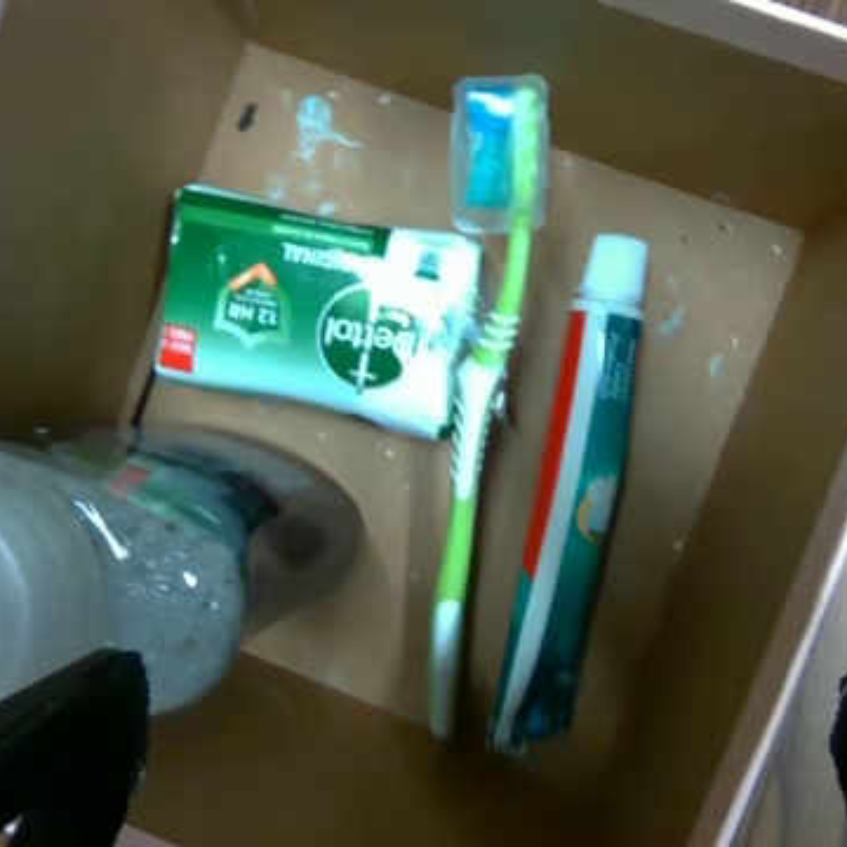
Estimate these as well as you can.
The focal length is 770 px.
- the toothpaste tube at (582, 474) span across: 0.021 meters.
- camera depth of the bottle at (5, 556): 0.118 meters.
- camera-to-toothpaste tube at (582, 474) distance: 0.206 meters.
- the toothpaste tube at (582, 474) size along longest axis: 0.146 meters.
